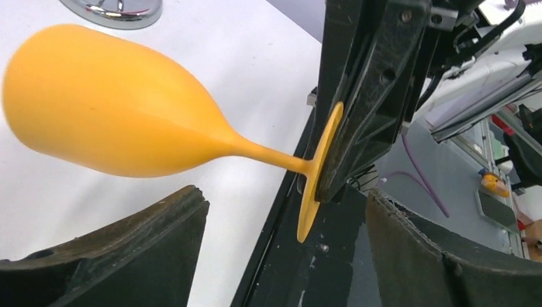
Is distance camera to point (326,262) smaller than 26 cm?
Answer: no
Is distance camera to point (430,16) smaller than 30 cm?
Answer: yes
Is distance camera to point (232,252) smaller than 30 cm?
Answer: no
